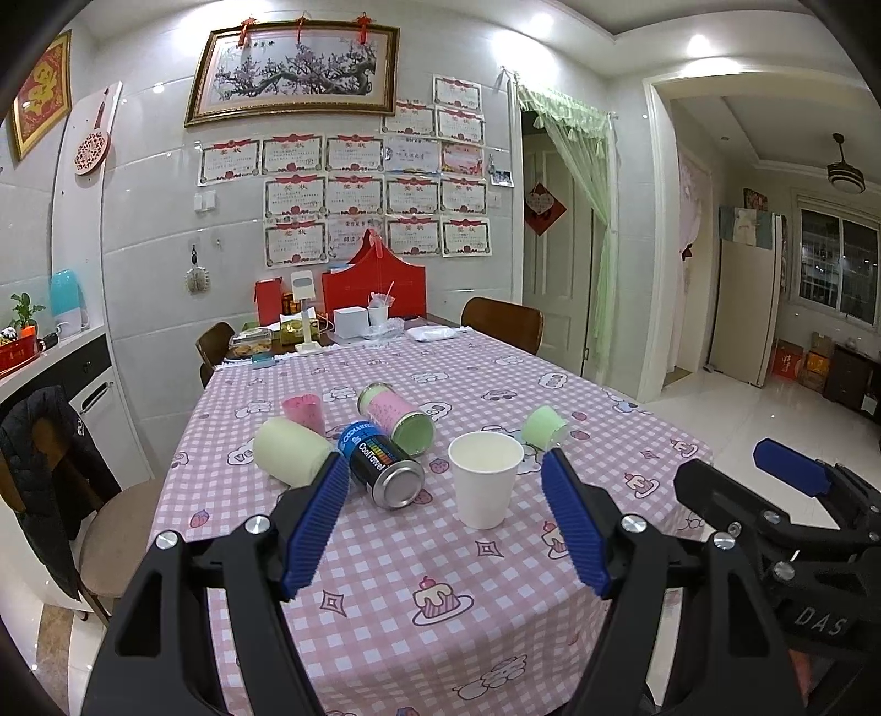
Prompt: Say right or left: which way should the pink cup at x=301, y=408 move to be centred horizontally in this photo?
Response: right

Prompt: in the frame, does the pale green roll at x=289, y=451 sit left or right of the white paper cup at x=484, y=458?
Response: left

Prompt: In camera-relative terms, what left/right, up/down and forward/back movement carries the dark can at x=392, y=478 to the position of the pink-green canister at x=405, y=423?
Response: right 0.3 centimetres, up 4.1 centimetres and forward 10.2 centimetres

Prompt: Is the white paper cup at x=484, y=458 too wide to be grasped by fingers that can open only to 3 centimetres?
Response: yes

